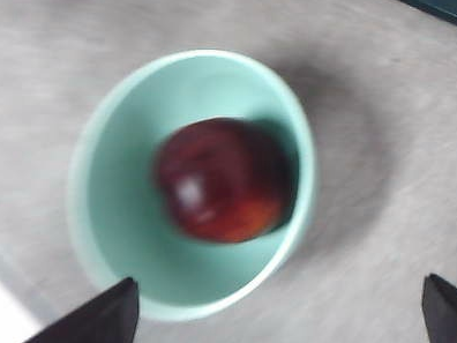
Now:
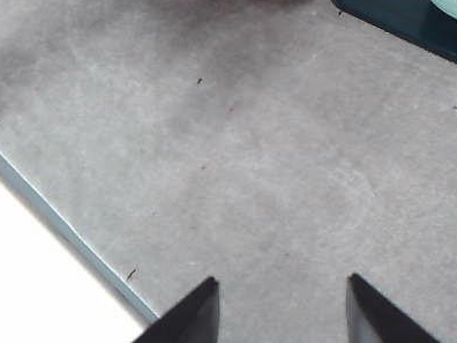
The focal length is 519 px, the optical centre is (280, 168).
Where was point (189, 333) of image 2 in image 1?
on the gripper
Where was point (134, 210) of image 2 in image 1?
[34, 209]
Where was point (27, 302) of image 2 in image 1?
out of view
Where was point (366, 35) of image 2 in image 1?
out of view
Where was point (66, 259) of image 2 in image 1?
out of view
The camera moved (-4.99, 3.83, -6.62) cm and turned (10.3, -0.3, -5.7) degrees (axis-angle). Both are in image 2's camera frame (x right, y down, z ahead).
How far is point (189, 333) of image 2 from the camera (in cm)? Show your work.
Match in image 1: it moves with the camera, so can't triangulate
Depth by eye ≈ 9.4 cm
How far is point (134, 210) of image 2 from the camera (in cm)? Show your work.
Match in image 1: (34, 209)
Lens distortion: small
Without the rotation = (34, 209) rotated by (-10.3, 0.3, 5.7) degrees = (23, 279)
Parallax in x = 23 - 134 = -111 px
Pixels from centre = 23 - 280 = -257 px
Depth = (focal length × move right - pixels from centre × move ahead) / parallax = (519 × (-4.99) - (-257) × (-6.62)) / (-111) = (-2589.81 - 1701.34) / (-111) = -4291.15 / (-111) = 38.7 cm
